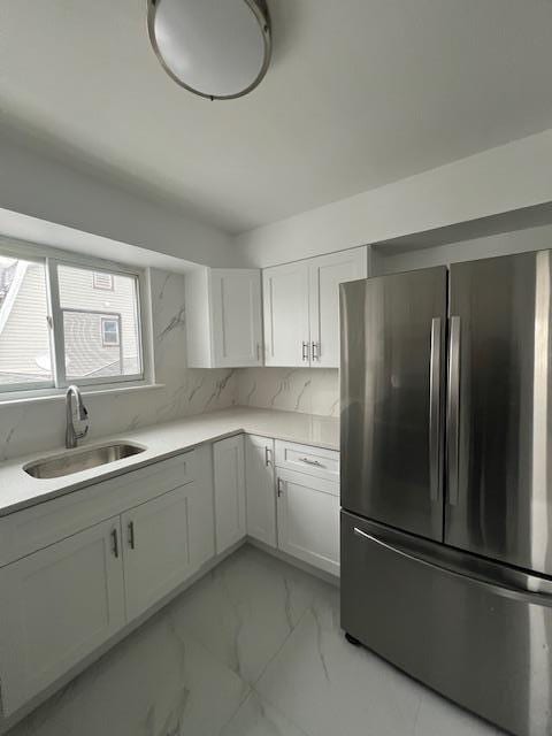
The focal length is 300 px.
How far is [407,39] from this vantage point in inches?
36.8

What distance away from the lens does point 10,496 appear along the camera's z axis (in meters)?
1.14

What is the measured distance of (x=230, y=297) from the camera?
2.31 meters

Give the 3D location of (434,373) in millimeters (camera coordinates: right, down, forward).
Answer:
(597, 20, 1128)

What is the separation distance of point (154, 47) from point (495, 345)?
4.64ft

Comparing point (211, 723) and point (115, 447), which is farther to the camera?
point (115, 447)

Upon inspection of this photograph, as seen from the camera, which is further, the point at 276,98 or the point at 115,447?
the point at 115,447

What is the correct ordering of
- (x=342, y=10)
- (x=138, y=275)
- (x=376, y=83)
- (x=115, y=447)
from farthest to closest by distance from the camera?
(x=138, y=275) → (x=115, y=447) → (x=376, y=83) → (x=342, y=10)

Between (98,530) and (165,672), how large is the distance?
2.26 feet

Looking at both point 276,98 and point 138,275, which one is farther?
point 138,275

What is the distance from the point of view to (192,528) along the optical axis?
176cm

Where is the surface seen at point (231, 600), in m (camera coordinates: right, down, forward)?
(-0.25, 1.33, 1.70)

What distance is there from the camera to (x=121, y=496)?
142 cm

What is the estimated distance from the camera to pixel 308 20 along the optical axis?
0.87 meters

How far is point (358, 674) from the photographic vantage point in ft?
4.29

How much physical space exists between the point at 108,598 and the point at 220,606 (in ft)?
1.99

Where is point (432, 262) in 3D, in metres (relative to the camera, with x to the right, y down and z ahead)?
(1.05, -0.70, 2.00)

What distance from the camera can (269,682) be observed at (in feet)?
4.20

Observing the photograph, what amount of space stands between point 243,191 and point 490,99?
1228 millimetres

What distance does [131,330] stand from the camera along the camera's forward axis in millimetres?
2215

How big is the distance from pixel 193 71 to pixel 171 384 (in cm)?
190

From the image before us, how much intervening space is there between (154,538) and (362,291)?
162 centimetres

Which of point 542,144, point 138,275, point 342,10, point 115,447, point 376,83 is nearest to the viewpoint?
point 342,10
